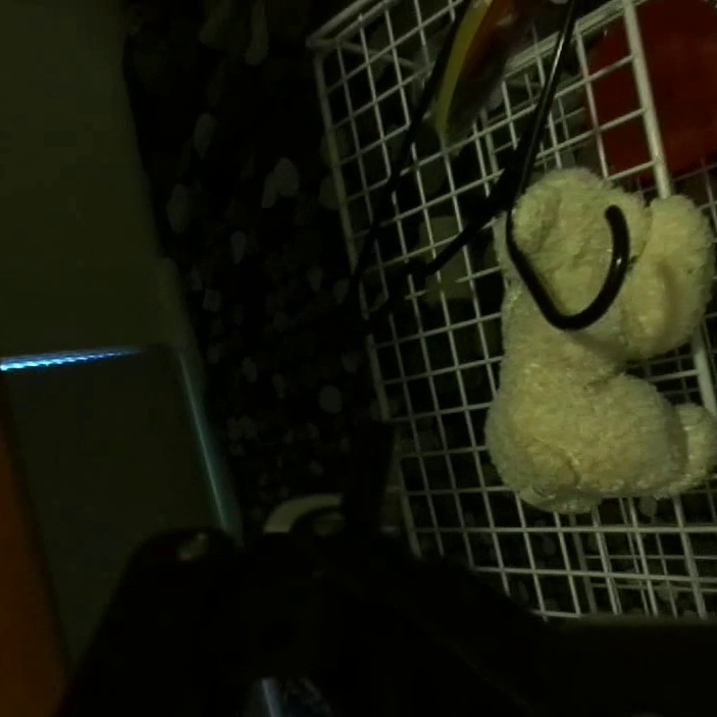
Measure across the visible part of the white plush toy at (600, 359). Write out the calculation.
Real size ~ 15.2 cm
Edges: (590, 172), (608, 497)
Size in pixels = sqrt((608 - 590)**2 + (497 - 172)**2) = 325 px
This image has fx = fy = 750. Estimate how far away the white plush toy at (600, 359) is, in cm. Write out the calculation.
Distance = focal length * real size / size in pixels = 750 * 15.2 / 325 = 35.1 cm
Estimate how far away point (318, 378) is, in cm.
110.8
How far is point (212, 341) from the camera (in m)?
1.305
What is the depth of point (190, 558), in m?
0.103
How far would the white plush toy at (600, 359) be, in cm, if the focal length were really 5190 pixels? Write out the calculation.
Distance = focal length * real size / size in pixels = 5190 * 15.2 / 325 = 242.7 cm
